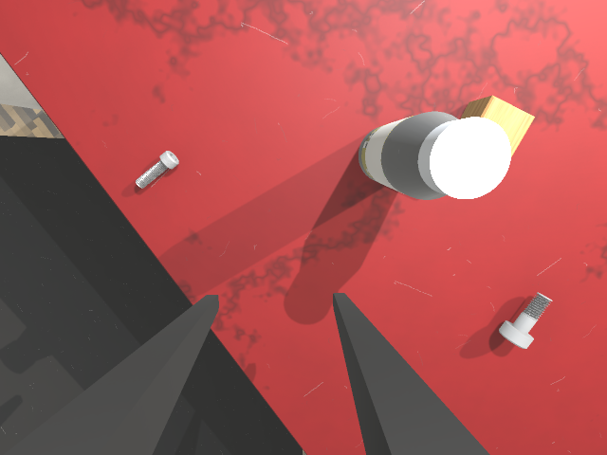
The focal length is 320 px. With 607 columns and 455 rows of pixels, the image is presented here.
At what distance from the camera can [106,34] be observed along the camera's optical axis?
0.741ft

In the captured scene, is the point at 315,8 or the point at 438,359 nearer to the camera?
the point at 315,8

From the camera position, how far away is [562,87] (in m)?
0.232

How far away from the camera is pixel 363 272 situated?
10.50 inches

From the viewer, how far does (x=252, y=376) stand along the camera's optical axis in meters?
0.291

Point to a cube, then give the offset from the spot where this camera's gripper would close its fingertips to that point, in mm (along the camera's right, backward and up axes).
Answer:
[502,116], offset (141, -56, 106)

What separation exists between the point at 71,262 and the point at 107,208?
20.3 cm

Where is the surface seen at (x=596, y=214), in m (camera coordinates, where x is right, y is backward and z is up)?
(0.232, -0.253, 0.010)

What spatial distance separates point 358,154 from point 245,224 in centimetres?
10.4

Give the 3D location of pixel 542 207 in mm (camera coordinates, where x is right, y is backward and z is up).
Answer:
(189, -252, 16)

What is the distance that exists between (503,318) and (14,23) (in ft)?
1.440

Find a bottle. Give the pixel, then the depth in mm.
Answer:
[439,158], 119 mm

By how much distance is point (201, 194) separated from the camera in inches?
9.93

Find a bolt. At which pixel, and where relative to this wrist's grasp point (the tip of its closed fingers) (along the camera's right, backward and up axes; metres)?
(157, 169), offset (-0.096, -0.088, 0.078)

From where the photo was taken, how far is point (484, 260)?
0.263m

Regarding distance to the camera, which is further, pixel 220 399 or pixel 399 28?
pixel 220 399

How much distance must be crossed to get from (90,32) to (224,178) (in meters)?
0.135

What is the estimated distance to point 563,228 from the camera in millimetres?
256

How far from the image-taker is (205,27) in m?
0.224

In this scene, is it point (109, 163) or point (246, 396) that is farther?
point (246, 396)
